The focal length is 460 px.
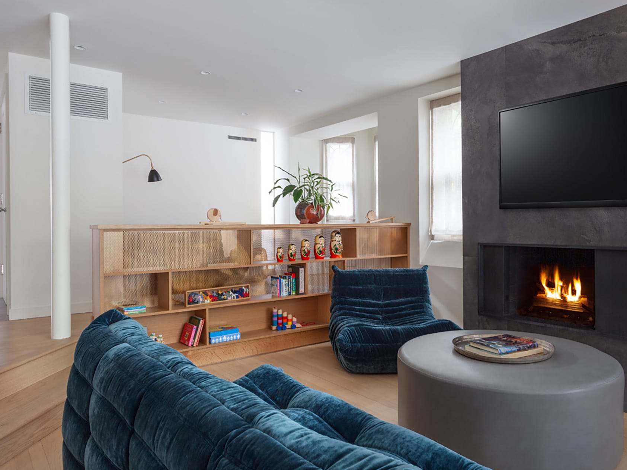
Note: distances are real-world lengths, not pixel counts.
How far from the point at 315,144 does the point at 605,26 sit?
451 cm

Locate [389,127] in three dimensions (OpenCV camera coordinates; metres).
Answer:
(0.90, -1.27, 5.38)

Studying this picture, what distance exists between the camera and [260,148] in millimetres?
7447

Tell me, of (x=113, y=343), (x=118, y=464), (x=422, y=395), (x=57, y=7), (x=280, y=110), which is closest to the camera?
(x=118, y=464)

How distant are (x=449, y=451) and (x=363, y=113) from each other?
5351mm

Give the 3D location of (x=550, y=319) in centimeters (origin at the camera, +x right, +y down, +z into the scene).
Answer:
(194, 69, 370)

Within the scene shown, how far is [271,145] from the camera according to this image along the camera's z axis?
7535 millimetres

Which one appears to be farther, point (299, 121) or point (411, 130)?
point (299, 121)

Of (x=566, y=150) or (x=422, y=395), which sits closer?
(x=422, y=395)

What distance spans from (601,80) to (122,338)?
3634mm

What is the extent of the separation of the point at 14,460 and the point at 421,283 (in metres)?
3.05

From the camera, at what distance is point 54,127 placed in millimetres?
3266

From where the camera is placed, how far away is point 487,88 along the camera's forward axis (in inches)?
161

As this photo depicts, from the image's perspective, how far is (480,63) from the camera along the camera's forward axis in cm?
414

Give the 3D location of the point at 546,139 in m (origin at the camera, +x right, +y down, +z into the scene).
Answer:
(1.89, -0.78, 3.67)

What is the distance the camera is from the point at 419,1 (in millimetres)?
3164

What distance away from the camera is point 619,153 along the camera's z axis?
10.5ft

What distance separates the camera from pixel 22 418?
8.11ft

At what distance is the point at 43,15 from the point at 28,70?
1.02 meters

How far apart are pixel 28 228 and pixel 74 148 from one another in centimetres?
83

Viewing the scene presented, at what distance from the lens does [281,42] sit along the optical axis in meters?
3.88

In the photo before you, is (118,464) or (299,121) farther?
(299,121)

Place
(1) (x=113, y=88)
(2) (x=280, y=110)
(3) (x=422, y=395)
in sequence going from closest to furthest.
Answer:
(3) (x=422, y=395)
(1) (x=113, y=88)
(2) (x=280, y=110)
